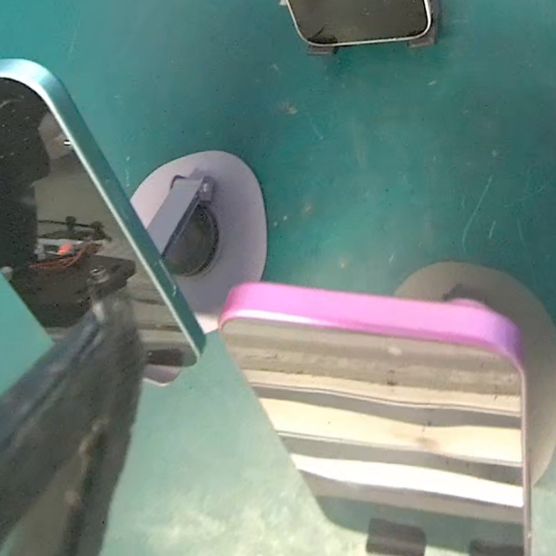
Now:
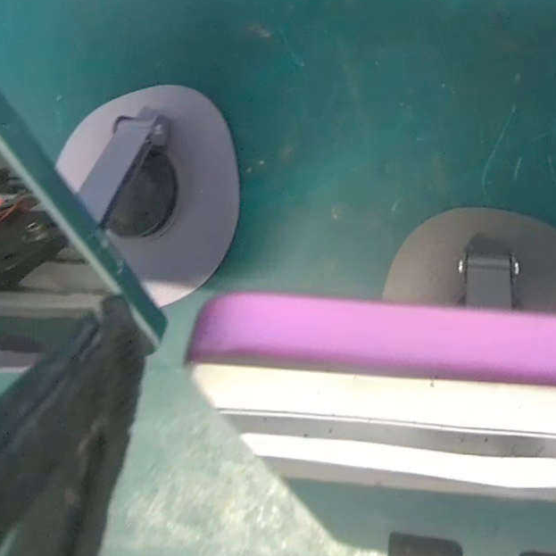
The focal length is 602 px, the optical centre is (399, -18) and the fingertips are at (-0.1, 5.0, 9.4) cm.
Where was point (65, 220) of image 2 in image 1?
[146, 262]
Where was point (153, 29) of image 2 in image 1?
[204, 104]
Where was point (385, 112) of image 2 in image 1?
[386, 179]
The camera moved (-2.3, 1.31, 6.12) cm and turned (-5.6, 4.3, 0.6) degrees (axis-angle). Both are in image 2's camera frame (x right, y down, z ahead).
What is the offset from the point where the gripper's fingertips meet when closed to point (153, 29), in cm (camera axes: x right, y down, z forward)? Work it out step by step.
Match in image 1: (204, 104)
Lens distortion: small, but non-square pixels can throw off triangulation
Estimated depth ≈ 27.7 cm
Right of the camera ≈ -11.4 cm
Down from the camera ≈ 2.0 cm
Offset = (right, down, depth) - fingertips = (-11.4, 2.0, 27.7) - (-0.1, 5.0, 9.4) = (-11.3, -3.0, 18.3) cm
If I closed now, would that point be between the fingertips? no
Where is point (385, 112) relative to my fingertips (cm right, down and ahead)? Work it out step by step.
Match in image 1: (386, 179)
Lens distortion: small
With the camera's turn undone = (386, 179) rotated by (5.6, -4.3, -0.6) degrees = (343, 117)
Parallax in x = 343 - 385 = -42 px
Pixels from centre = 343 - 399 = -56 px
Depth = (focal length * move right - pixels from centre * move ahead) / parallax = (602 * (-2.3) - (-56) * 6.12) / (-42) = (-1384.6 - (-342.72)) / (-42) = -1041.88 / (-42) = 24.8 cm
Right of the camera ≈ -0.6 cm
Down from the camera ≈ 5.0 cm
Offset = (right, down, depth) - fingertips = (-0.6, 5.0, 24.8) - (-0.1, 5.0, 9.4) = (-0.5, 0.0, 15.4) cm
If I closed now, would that point be between the fingertips? no
